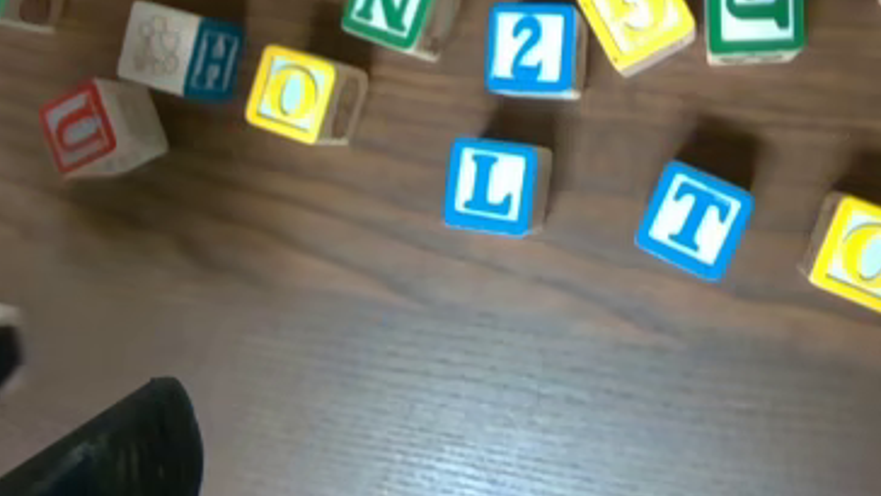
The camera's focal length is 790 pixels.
Q: how much left or right till im lined up with the yellow block at 296,78
Use millimetres. Roughly is fine.
A: left by 87 mm
Q: Which direction and how far sideways to align the fingertips with the blue-lettered cube at 700,206 (millimetres)? Roughly is fine.
A: right by 53 mm
Q: How far forward, along the gripper's axis, is the yellow block at 296,78 from the tips of the jaws (millimetres)? Roughly is fine.
A: 194 mm
